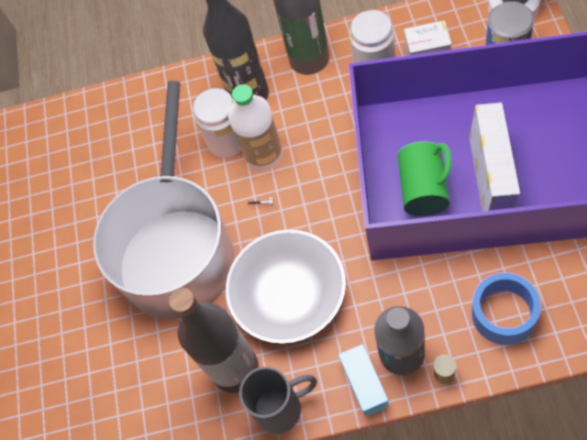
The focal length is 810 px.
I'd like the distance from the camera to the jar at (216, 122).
That's 4.3 feet.
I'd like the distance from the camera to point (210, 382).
That's 4.1 feet.
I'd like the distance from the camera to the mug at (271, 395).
That's 4.0 feet.
